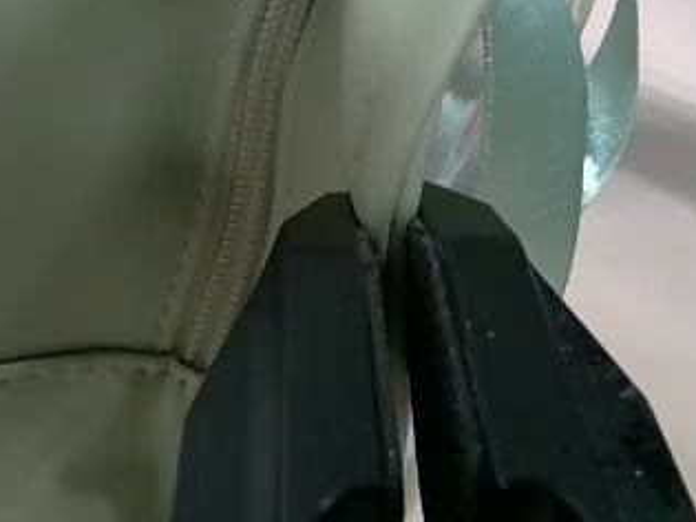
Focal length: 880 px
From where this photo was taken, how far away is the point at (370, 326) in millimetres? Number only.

70

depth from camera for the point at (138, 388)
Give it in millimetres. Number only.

120

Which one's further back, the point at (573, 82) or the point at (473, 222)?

point at (573, 82)

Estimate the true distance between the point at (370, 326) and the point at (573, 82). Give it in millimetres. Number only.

73

